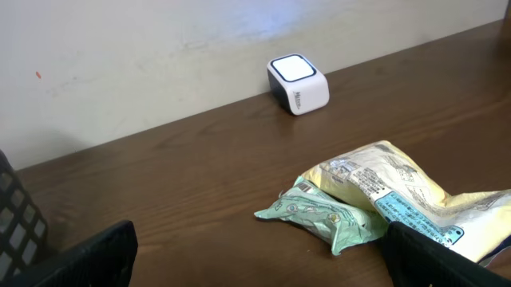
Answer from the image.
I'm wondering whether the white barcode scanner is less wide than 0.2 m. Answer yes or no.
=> Yes
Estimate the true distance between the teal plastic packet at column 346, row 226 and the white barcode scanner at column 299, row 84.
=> The direct distance between the teal plastic packet at column 346, row 226 and the white barcode scanner at column 299, row 84 works out to 0.301 m.
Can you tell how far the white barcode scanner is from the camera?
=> The image puts the white barcode scanner at a depth of 0.477 m.
